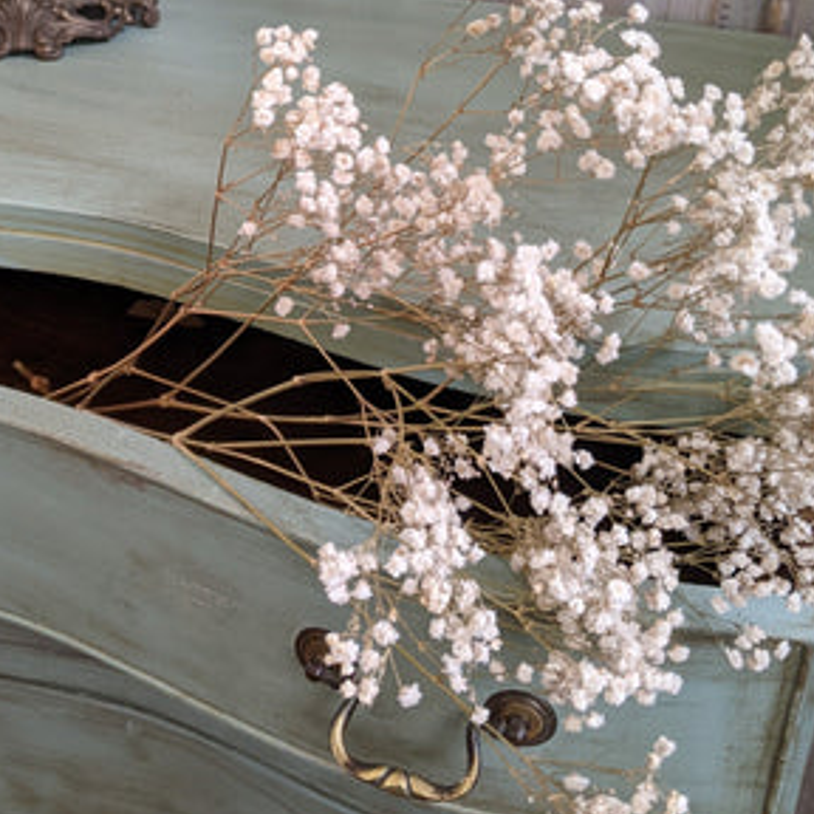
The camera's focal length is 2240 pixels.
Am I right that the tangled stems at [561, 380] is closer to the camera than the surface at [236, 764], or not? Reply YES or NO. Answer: YES
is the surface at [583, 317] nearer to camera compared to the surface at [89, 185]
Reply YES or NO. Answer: YES
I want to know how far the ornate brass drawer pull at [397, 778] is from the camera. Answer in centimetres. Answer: Maybe 111.6 cm.
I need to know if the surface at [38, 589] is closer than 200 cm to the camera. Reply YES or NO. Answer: YES
